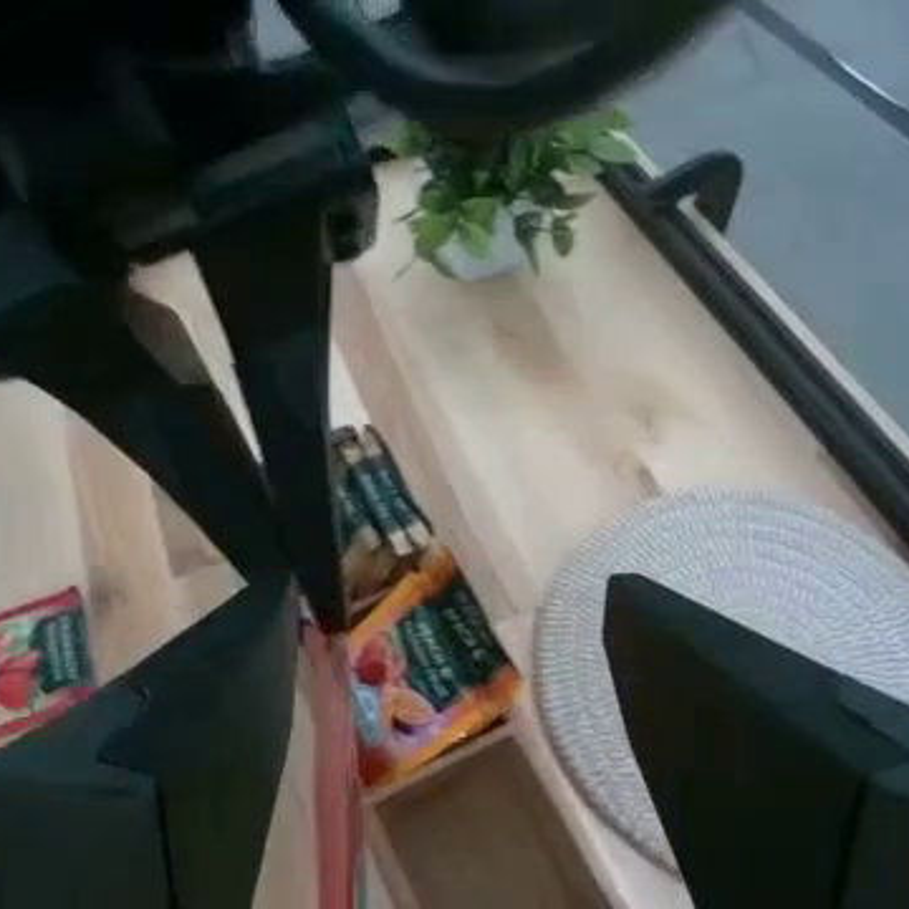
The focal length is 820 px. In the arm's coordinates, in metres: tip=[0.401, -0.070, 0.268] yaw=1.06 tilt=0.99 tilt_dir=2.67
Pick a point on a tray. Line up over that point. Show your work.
Tray: pixel (488, 829)
Spot straight below the gripper: below the picture
Gap right in the picture ≈ 0.022 m
Gap up in the picture ≈ 0.028 m
Picture right, in the arm's axes = (cos(yaw), sin(yaw)) = (cos(1.06), sin(1.06)) = (0.489, 0.872)
Picture up, in the arm's axes = (-sin(yaw), cos(yaw)) = (-0.872, 0.489)
Move = gap right × picture right + gap up × picture up = 0.022 × (0.489, 0.872) + 0.028 × (-0.872, 0.489) = (-0.014, 0.033) m
New position = tip + move = (0.401, -0.070) + (-0.014, 0.033) = (0.387, -0.037) m
Length of the move = √((-0.014)² + 0.033²) = 0.036 m
Lined up already (within 0.02 m)? 0.036 ≥ 0.02, so no
